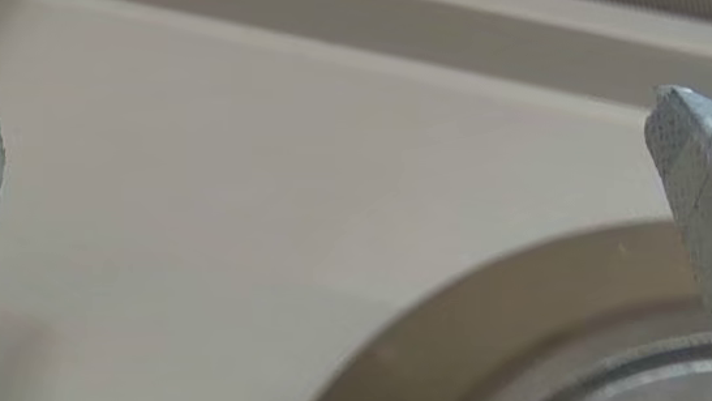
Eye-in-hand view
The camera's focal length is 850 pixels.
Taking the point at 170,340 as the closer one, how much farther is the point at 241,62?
It's 6.7 centimetres deeper.
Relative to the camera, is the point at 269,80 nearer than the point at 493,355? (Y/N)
N
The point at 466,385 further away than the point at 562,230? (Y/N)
N
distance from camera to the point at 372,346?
It's 23.1 centimetres away.
